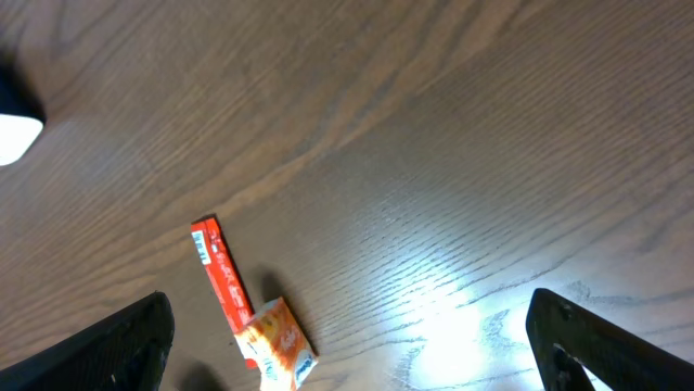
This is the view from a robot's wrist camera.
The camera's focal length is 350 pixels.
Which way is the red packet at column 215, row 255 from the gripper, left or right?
The answer is left.
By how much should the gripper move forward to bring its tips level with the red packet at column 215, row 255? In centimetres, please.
Around 21.0 centimetres forward.
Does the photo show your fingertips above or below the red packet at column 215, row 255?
In the photo, the fingertips are below the red packet at column 215, row 255.
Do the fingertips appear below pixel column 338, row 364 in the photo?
No.
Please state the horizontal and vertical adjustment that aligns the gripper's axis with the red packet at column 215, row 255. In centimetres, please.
The gripper should go 12.5 centimetres left and 12.3 centimetres down.
